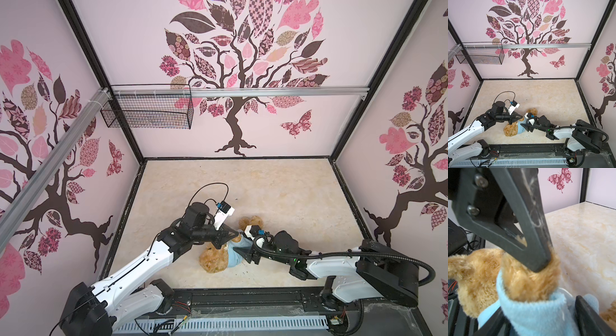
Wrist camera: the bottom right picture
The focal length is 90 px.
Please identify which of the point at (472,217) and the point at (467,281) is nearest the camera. point at (472,217)
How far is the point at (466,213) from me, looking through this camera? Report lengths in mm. 73
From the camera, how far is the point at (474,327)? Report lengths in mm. 219
